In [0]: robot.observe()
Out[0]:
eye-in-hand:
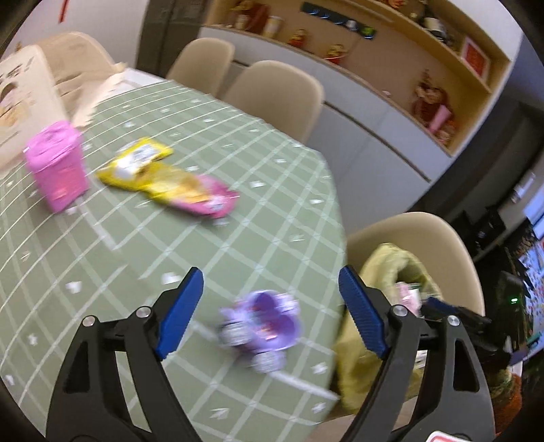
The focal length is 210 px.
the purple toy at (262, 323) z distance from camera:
19.7 cm.
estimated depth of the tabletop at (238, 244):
25.5 cm.
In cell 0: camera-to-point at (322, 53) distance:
96.1 cm.
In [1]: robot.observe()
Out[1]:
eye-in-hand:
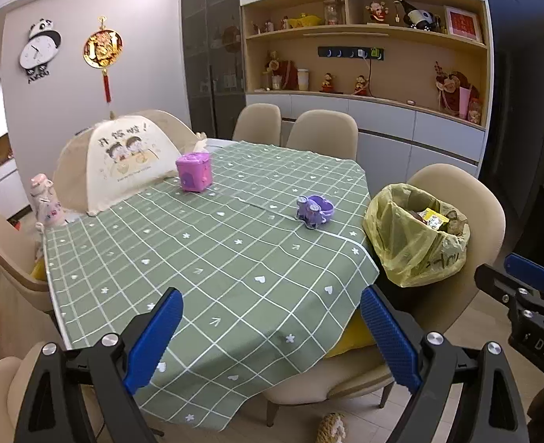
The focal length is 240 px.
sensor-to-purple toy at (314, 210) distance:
44.9 cm.
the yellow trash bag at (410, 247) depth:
38.8 cm.
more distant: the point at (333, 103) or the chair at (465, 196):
The point at (333, 103).
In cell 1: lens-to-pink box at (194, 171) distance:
59.4 cm.
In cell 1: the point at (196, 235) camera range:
47.1 cm.
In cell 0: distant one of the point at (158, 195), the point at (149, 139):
The point at (149, 139).
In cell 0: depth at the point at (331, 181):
42.3 cm.
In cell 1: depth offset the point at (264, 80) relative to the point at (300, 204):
125.3 cm.
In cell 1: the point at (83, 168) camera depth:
60.0 cm.
